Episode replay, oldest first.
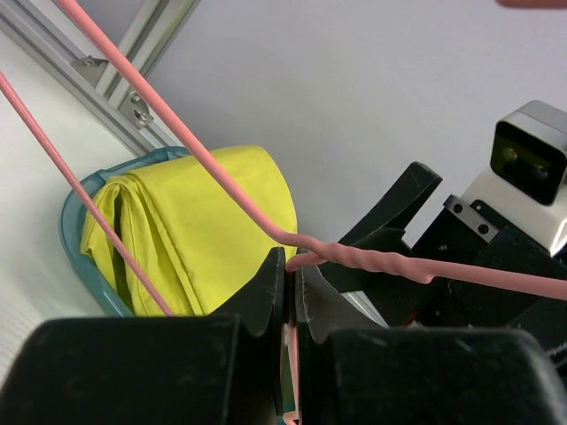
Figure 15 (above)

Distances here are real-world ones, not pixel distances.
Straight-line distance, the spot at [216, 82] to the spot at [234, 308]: 0.555 m.
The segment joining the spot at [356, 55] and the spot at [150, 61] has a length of 0.276 m.
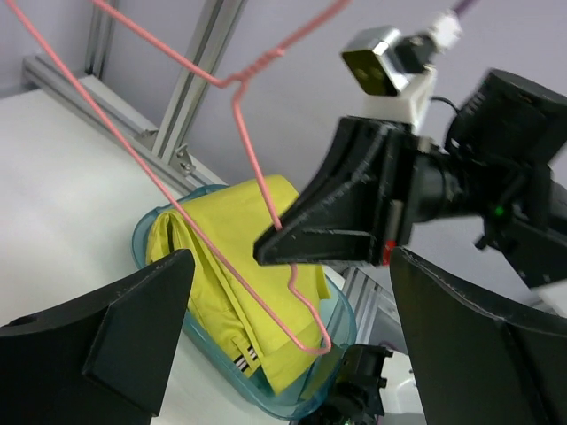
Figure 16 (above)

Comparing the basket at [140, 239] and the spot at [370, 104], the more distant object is the basket at [140, 239].
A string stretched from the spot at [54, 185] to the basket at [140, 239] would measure 0.196 m.
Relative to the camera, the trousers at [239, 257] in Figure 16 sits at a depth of 0.531 m.
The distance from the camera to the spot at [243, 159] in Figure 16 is 0.754 m.
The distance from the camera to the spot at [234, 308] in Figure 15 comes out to 0.083 m.
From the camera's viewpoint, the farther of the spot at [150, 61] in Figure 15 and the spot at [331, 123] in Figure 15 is the spot at [331, 123] in Figure 15.
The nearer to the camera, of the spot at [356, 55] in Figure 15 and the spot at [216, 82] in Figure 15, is the spot at [356, 55] in Figure 15.
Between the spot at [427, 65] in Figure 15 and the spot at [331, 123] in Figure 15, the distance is 0.158 m.
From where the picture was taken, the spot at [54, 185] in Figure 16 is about 0.543 m away.
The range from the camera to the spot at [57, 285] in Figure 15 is 0.372 m.
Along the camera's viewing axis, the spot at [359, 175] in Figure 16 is 0.225 m out.
